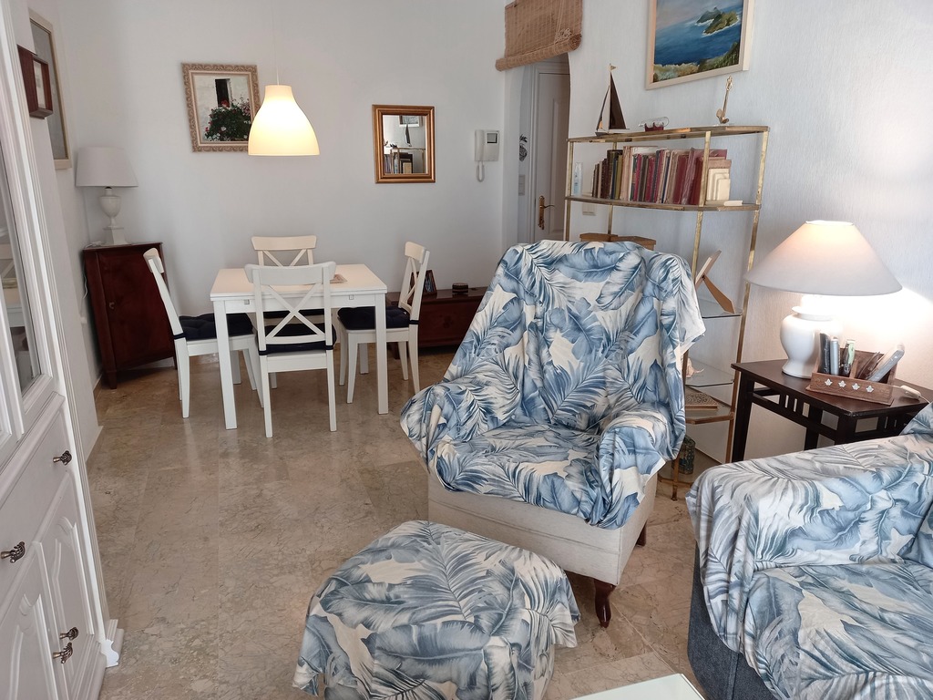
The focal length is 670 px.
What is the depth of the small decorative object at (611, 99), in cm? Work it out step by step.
Edges: (610, 64), (622, 131)
True span parallel to the image plane ≈ 33.4 cm
Apparent span = √((622 - 610)² + (131 - 64)²) = 68 px
Distance = focal length · true span / apparent span = 670 · 33.4 / 68 = 329.1 cm
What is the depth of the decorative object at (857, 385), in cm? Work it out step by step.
Edges: (811, 375), (893, 389)
True span parallel to the image plane ≈ 26.9 cm
Apparent span = √((893 - 811)² + (389 - 375)²) = 83 px
Distance = focal length · true span / apparent span = 670 · 26.9 / 83 = 217.1 cm
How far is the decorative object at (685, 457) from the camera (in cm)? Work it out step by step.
Edges: (687, 435), (683, 474)
True span parallel to the image plane ≈ 16.8 cm
Apparent span = √((687 - 683)² + (474 - 435)²) = 39 px
Distance = focal length · true span / apparent span = 670 · 16.8 / 39 = 288.6 cm
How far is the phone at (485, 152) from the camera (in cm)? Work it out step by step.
Edges: (483, 129), (483, 181)
True span parallel to the image plane ≈ 40.4 cm
Apparent span = 181 - 129 = 52 px
Distance = focal length · true span / apparent span = 670 · 40.4 / 52 = 520.5 cm
